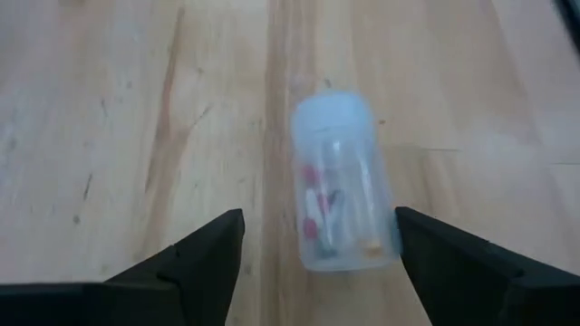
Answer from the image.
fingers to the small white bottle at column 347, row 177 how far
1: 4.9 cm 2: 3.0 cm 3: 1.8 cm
3
